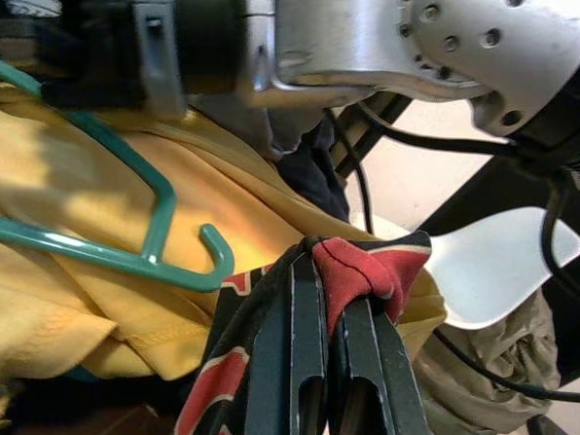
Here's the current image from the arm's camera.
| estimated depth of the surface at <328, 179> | 34.3 cm. |
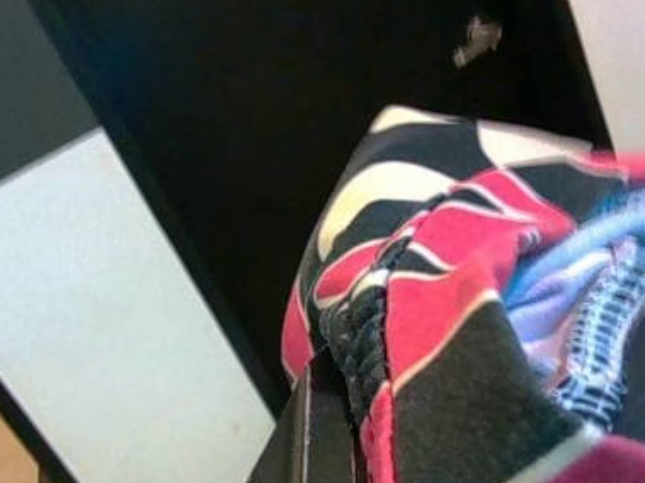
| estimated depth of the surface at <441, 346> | 6.7 cm. |
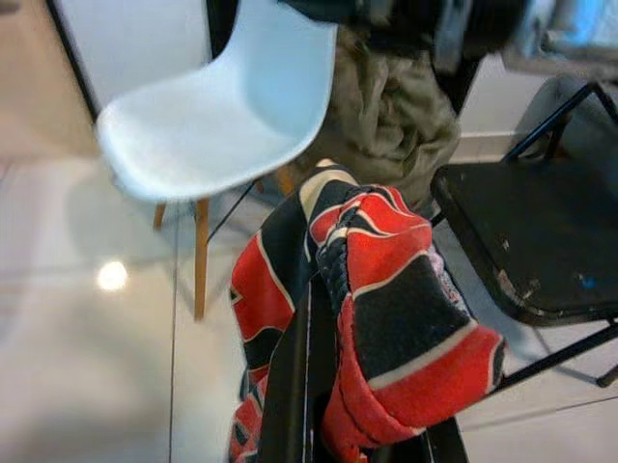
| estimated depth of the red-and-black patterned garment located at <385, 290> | 6.8 cm. |
